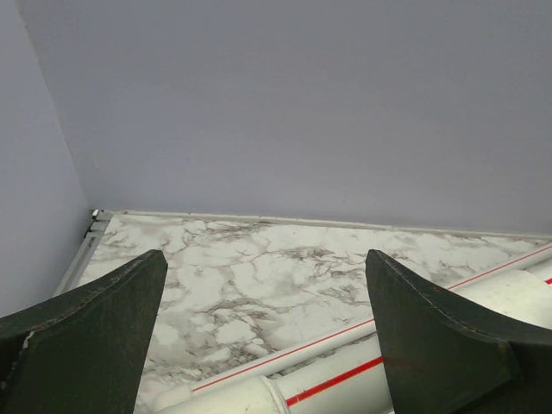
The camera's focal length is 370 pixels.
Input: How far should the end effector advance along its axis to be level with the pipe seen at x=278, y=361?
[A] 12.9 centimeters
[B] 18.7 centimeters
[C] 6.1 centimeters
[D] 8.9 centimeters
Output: D
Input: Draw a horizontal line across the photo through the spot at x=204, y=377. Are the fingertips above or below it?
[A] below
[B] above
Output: B
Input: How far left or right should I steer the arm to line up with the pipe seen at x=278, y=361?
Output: right 0.1 centimeters
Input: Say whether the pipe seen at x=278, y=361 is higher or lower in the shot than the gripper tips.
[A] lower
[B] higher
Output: A
